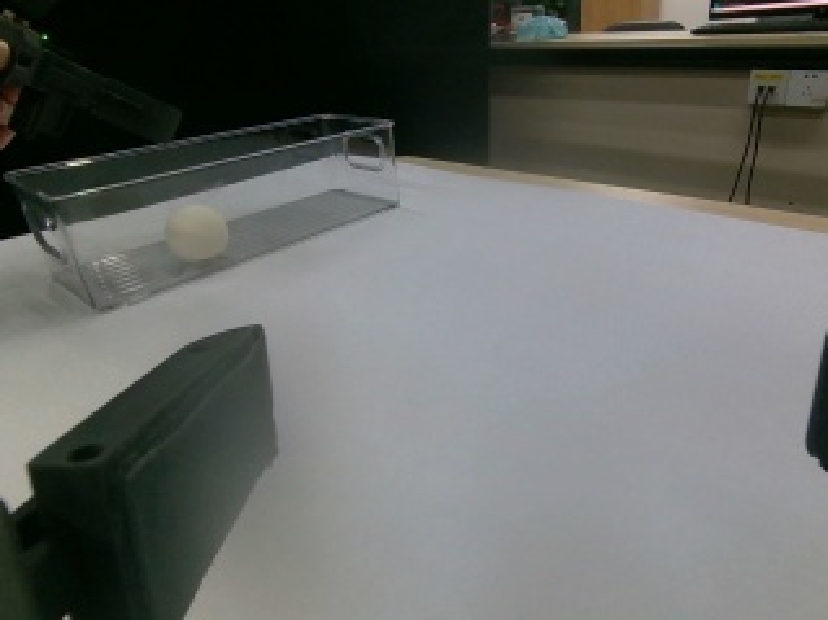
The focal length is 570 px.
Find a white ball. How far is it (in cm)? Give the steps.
Pixel: (195, 232)
Edge pixels: (195, 206), (195, 260)
Apparent size = 260 - 206 = 54 px
Physical size: about 3.6 cm
Depth = focal length * physical size / apparent size = 570 * 3.6 / 54 = 38.0 cm
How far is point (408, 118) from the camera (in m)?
1.135
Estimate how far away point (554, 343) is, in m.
0.285
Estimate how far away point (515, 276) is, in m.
0.359
